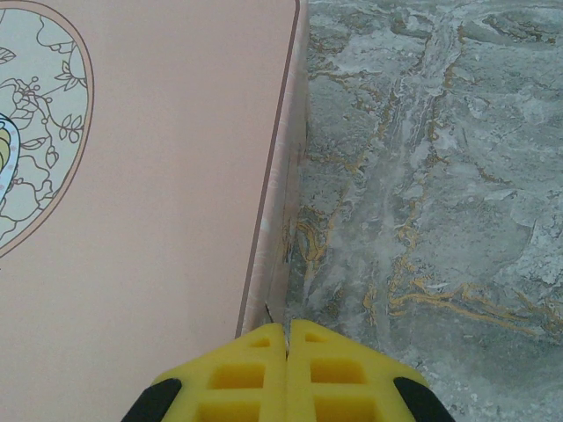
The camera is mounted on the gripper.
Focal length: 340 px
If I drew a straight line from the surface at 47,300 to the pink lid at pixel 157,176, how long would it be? roughly 2.1 in
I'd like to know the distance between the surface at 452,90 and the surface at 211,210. roughly 6.5 in
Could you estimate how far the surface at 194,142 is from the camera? roughly 4.6 in
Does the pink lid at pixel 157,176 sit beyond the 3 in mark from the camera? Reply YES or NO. YES
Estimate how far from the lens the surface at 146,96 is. roughly 4.8 in
